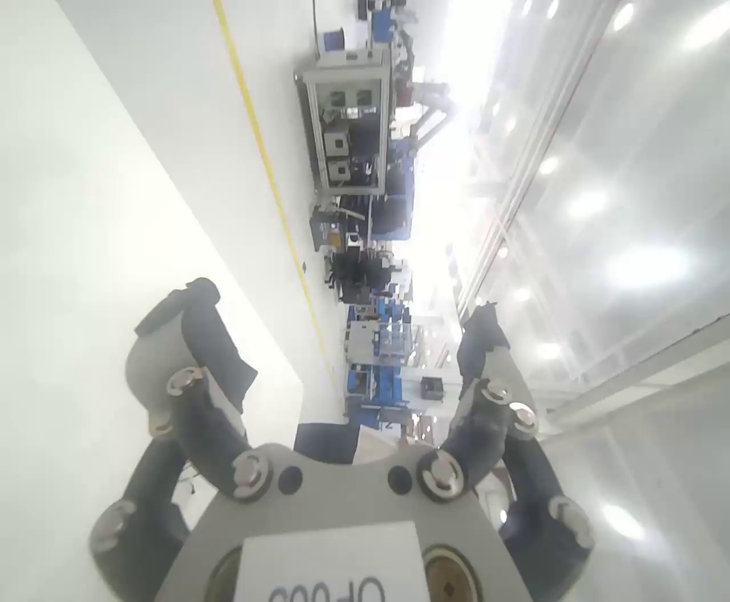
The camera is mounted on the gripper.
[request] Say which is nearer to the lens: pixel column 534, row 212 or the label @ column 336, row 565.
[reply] label @ column 336, row 565
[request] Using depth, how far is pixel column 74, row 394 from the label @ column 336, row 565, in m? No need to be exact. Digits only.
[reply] 0.32
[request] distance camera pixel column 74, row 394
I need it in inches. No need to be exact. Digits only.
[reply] 9
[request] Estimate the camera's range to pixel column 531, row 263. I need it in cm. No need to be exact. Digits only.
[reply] 493
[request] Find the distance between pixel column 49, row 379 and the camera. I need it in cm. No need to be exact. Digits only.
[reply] 21
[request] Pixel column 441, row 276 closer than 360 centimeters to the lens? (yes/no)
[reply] no
